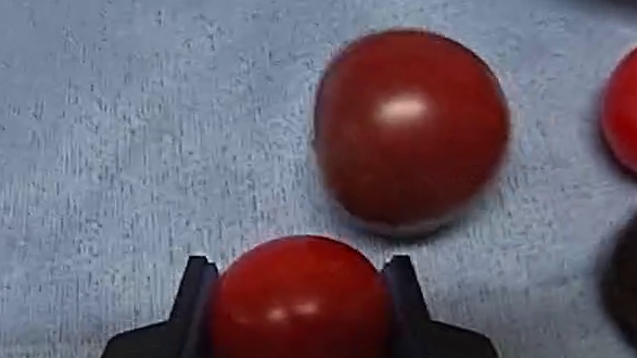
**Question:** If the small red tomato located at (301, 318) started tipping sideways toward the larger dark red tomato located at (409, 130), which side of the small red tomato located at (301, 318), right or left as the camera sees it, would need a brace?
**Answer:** right

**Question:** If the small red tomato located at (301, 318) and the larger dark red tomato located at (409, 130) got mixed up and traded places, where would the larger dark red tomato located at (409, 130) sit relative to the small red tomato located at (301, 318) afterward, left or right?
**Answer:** left

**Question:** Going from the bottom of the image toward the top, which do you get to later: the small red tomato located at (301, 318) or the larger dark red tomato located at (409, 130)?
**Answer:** the larger dark red tomato

